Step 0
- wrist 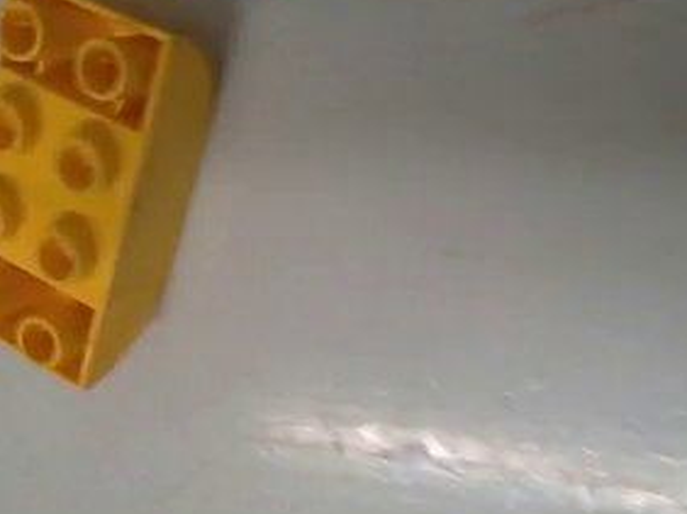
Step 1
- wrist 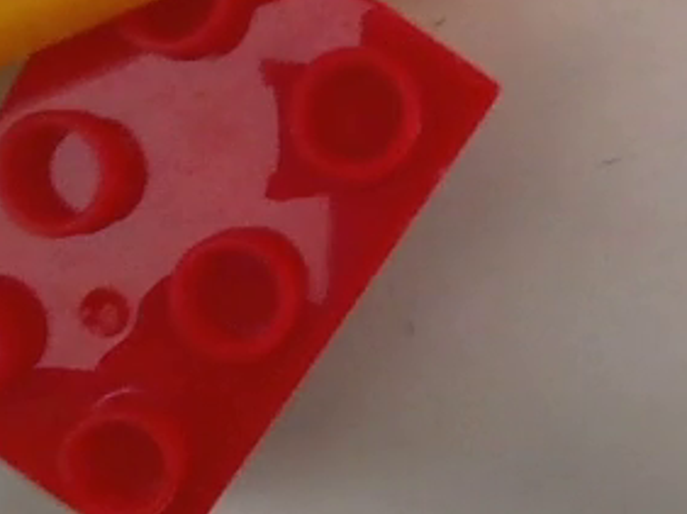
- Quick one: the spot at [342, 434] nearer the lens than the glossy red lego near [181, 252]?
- No.
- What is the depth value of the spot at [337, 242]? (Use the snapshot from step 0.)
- Approx. 15.8 cm.
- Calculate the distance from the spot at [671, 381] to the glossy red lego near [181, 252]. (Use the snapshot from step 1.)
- Approx. 4.8 cm.
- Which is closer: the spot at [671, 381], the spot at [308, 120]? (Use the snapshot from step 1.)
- The spot at [308, 120].
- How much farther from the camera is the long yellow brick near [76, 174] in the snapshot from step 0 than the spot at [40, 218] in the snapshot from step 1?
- 7.8 cm.
